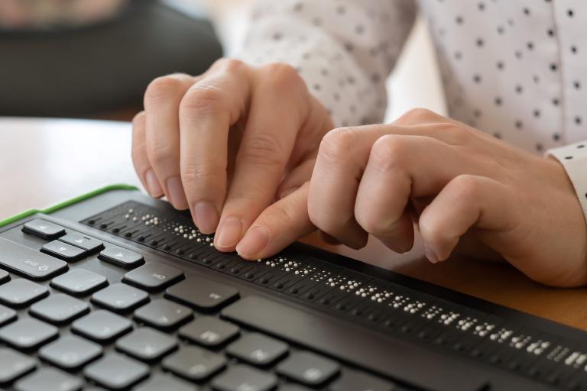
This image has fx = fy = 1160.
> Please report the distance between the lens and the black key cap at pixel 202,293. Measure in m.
Roughly 0.373 metres from the viewpoint.
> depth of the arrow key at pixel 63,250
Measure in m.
Close to 0.401 metres.
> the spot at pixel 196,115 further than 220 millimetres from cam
Yes.
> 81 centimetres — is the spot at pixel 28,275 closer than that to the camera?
Yes.
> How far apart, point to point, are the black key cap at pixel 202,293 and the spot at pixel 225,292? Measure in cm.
~0.7 centimetres
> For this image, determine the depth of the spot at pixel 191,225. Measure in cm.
43.6 centimetres from the camera.
